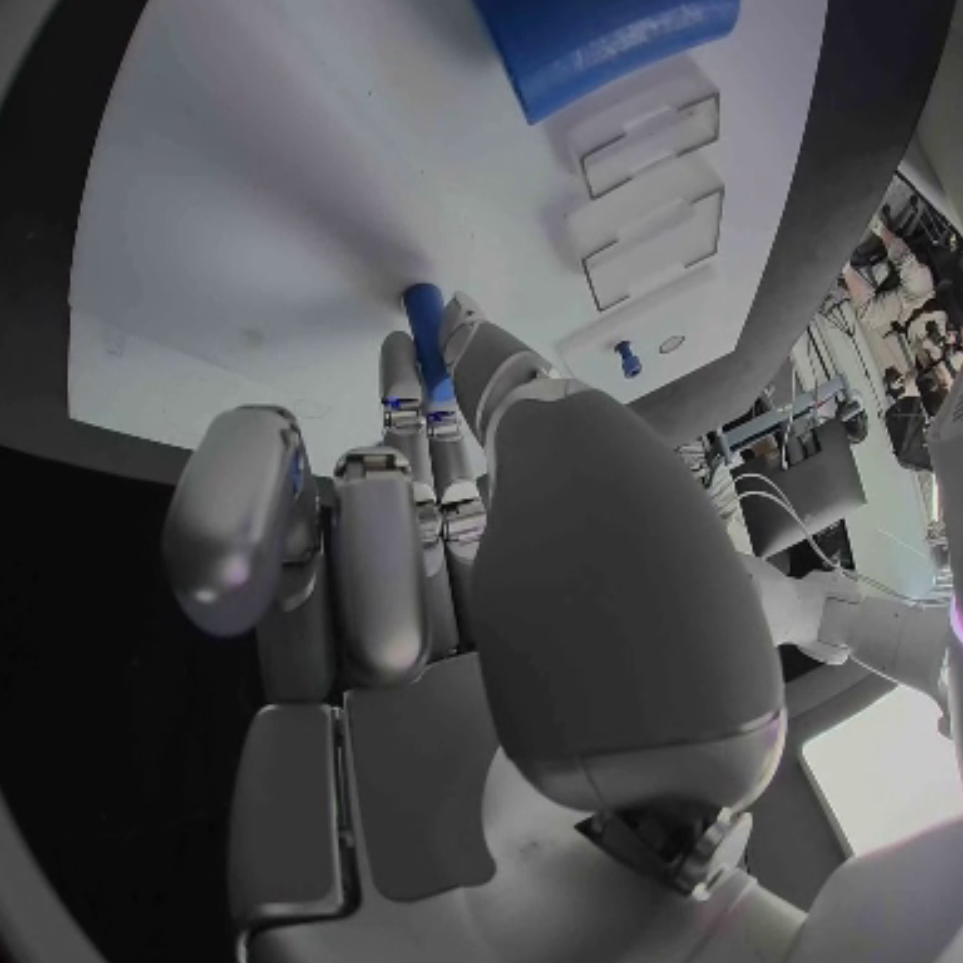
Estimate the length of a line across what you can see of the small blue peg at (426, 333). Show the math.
Actual span ≈ 4.6 cm
Edge pixels: (420, 284), (435, 406)
Span in pixels = √((435 − 420)² + (406 − 284)²) = 123 px
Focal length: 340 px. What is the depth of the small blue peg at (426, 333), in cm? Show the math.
Distance = focal length × actual span ÷ span in pixels = 340 × 4.6 ÷ 123 = 12.7 cm
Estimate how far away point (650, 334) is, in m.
0.226
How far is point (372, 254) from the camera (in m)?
0.117
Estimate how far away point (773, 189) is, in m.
0.133
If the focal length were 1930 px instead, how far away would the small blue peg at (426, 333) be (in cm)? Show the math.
Distance = focal length × actual span ÷ span in pixels = 1930 × 4.6 ÷ 123 = 72.2 cm
